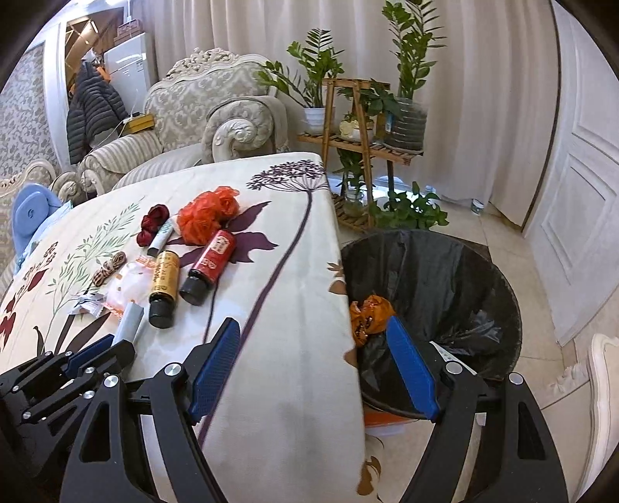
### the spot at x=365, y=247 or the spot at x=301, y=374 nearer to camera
the spot at x=301, y=374

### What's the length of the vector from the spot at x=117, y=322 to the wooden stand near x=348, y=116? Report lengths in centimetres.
107.8 centimetres

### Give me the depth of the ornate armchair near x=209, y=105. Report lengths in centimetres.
123.5 centimetres

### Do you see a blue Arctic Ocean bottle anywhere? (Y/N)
N

